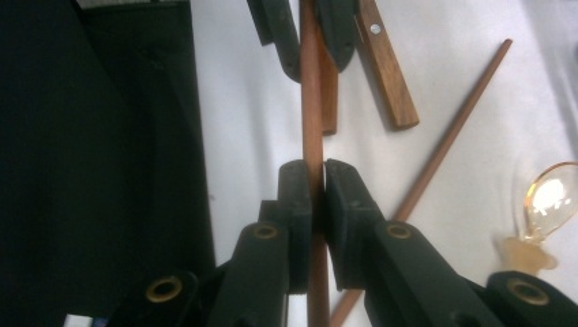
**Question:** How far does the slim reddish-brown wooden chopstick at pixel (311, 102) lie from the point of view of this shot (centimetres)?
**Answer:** Around 9.0 centimetres

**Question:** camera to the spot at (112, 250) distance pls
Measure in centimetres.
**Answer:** Around 16.9 centimetres

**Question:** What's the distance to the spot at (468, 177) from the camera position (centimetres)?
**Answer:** Around 17.3 centimetres

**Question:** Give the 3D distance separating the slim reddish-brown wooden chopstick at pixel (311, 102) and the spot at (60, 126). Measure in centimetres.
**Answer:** Around 15.9 centimetres

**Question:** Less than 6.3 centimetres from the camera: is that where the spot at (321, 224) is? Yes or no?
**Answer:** No

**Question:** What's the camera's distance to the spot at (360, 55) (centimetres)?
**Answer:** Around 18.2 centimetres

